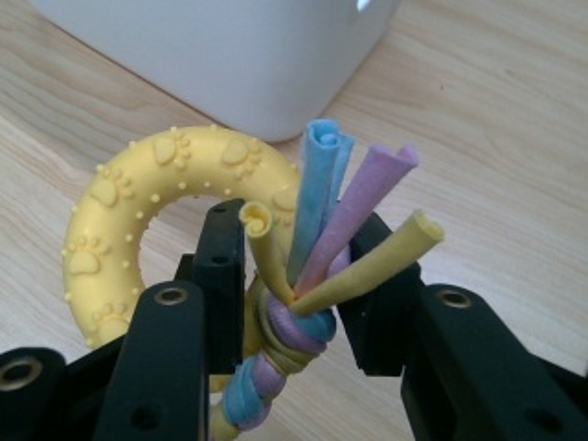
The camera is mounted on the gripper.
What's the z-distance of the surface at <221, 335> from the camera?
Looks like 8.0 centimeters.
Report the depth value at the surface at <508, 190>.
Maybe 26.6 centimeters.
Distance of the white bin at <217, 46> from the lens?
I'd estimate 19.2 centimeters.
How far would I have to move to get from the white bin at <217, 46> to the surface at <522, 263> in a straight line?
I get 21.1 centimeters.
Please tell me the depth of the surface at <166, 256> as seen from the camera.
I'd say 22.8 centimeters.
